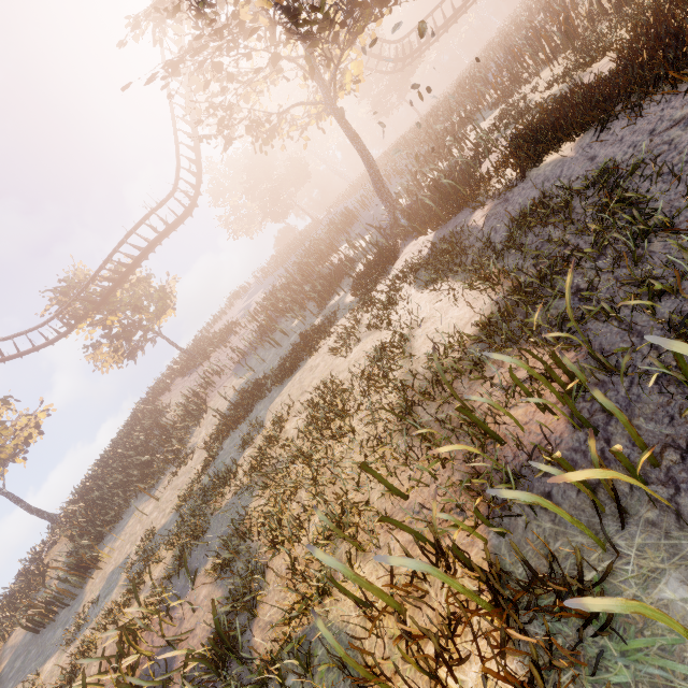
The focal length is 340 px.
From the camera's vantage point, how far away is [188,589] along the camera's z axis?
722 cm

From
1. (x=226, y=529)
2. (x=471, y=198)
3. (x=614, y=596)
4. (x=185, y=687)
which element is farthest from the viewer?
(x=471, y=198)

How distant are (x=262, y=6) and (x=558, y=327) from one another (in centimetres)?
1274

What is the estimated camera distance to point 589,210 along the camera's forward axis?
4.88m

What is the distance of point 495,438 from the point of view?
358 cm

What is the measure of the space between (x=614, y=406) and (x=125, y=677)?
315 inches

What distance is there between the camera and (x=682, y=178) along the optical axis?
4.23m

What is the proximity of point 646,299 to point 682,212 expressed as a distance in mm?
1344

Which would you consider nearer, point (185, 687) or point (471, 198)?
point (185, 687)

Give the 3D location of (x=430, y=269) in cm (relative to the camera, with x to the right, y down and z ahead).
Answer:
(213, -184, 848)

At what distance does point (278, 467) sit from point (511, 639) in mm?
5684

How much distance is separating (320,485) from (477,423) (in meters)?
3.42

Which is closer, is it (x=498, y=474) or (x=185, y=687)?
(x=498, y=474)

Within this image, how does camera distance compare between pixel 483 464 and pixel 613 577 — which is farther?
pixel 483 464

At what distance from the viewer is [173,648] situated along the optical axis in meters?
5.82

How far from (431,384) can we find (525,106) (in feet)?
41.3

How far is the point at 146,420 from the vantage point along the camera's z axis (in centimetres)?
2628

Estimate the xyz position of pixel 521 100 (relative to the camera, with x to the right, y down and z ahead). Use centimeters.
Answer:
(735, -1005, 1420)

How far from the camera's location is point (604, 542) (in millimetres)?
2398

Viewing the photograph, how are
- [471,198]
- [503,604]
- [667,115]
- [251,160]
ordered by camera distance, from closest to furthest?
1. [503,604]
2. [667,115]
3. [471,198]
4. [251,160]

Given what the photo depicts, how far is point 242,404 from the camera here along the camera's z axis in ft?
47.2

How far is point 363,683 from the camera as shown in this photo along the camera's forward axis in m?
2.95

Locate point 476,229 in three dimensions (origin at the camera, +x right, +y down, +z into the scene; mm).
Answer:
(3274, -2824, 8484)
